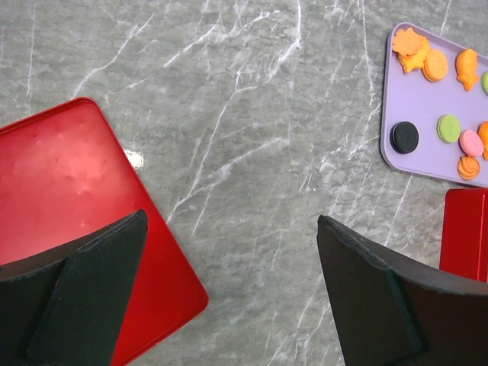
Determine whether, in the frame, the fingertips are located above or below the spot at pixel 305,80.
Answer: below
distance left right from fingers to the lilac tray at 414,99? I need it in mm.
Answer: right by 261 millimetres
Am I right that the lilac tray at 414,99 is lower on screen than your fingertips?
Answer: no
